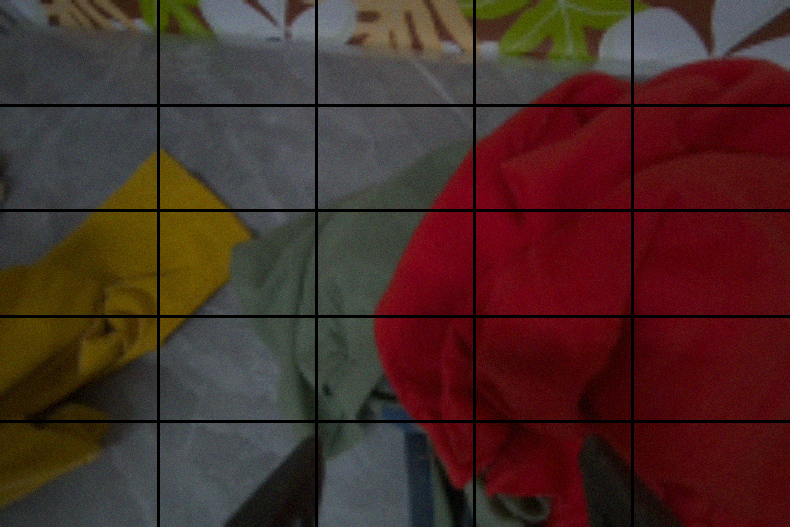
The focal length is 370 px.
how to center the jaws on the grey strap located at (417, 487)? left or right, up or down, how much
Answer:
0.017 meters to the left and 0.125 meters down to line up with the grey strap located at (417, 487).
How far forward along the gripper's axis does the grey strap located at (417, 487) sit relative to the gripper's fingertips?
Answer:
0.070 meters in the pointing direction.
